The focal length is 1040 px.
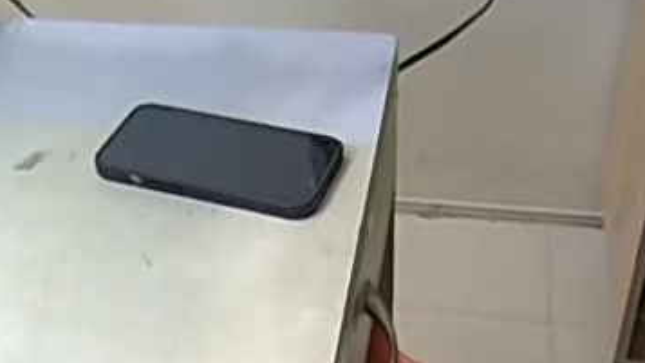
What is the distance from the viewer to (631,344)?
1.354 meters

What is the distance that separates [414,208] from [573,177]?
26.3cm

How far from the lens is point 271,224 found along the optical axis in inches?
24.86

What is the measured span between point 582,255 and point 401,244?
29.4cm

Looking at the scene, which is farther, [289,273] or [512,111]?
[512,111]

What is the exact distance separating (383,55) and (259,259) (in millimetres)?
232

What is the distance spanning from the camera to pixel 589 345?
62.62 inches

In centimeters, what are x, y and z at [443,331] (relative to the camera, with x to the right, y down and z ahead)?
(17.1, 21.5, 152.7)

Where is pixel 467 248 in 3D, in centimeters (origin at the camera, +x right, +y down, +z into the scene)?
(24.3, 11.3, 181.3)

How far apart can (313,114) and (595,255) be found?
1088 millimetres

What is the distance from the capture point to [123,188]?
66.9cm

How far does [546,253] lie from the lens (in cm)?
179.9

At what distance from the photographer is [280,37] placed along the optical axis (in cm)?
80.1

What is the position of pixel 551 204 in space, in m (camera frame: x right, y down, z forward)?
(0.370, 0.038, 1.743)

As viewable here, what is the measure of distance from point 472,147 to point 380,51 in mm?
932

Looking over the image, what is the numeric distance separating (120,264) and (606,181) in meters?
1.218

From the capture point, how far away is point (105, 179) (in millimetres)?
675

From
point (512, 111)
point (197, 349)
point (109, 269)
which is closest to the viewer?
point (197, 349)

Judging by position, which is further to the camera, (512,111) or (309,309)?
(512,111)

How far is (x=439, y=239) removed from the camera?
1809mm

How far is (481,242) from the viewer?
1.805 m

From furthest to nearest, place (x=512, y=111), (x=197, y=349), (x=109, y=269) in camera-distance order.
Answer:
1. (x=512, y=111)
2. (x=109, y=269)
3. (x=197, y=349)
